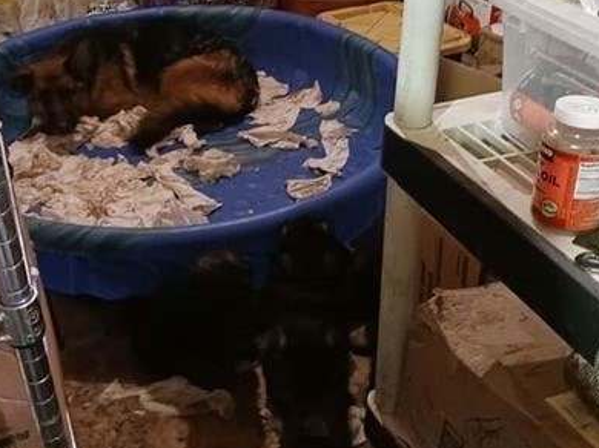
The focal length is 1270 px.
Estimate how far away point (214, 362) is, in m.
3.043
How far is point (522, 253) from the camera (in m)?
2.038
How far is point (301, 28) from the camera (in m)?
3.803
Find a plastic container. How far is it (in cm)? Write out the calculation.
Location: (390, 26)
Opposite edges: (321, 13), (472, 45)
Apparent span = sqrt((472 - 321)^2 + (45 - 13)^2) = 154 px
True span: about 47.4 cm
Depth = focal length * true span / apparent span = 1270 * 47.4 / 154 = 390.9 cm
